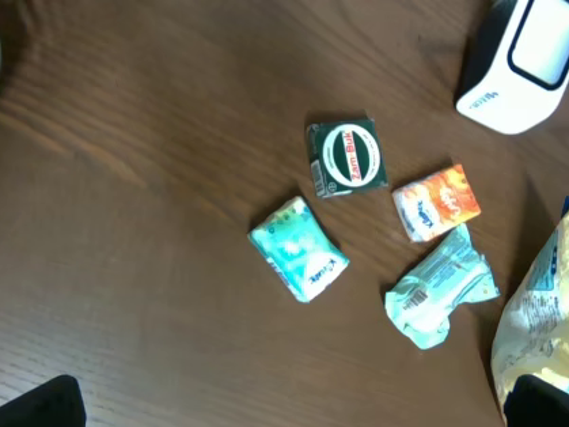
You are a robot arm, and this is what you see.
I need the width of the orange packet near (437, 204). Round it. Don't use digits.
two inches
